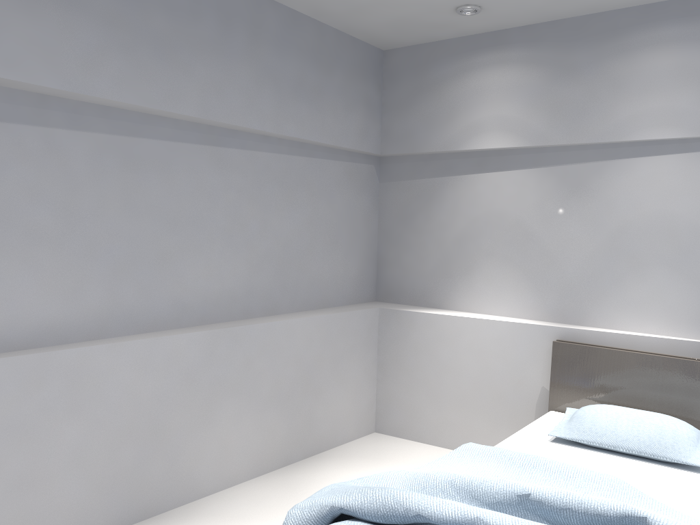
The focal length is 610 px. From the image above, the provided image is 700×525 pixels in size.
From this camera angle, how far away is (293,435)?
12.2 ft

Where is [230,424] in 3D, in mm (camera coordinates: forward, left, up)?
(3350, 659, -893)

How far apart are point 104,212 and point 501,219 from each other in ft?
8.02

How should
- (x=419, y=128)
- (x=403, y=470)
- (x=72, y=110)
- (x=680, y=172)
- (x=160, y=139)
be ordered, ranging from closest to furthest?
(x=403, y=470), (x=72, y=110), (x=160, y=139), (x=680, y=172), (x=419, y=128)

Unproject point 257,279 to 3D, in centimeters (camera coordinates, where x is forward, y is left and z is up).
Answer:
(366, 56, -11)

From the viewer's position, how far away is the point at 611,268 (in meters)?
3.59

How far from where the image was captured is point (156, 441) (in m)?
3.00

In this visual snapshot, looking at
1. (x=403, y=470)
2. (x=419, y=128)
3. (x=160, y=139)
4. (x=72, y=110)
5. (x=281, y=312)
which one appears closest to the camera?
(x=403, y=470)

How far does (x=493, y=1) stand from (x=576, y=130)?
899 mm

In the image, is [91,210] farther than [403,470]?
Yes

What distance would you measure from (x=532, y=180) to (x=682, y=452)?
1817 millimetres

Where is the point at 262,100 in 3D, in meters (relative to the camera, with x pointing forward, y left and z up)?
(3.44, 0.50, 0.92)

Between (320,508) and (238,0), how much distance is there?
2.60 metres

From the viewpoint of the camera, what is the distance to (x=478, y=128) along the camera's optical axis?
13.1 feet

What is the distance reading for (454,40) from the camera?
407 centimetres

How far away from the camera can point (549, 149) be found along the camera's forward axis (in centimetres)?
379

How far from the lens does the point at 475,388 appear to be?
12.9 ft

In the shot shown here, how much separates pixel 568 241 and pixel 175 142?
93.7 inches

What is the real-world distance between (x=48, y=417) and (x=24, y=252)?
71 centimetres

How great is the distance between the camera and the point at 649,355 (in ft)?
10.7

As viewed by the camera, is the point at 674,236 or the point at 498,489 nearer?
the point at 498,489

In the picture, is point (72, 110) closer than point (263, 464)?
Yes

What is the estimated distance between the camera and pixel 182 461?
123 inches
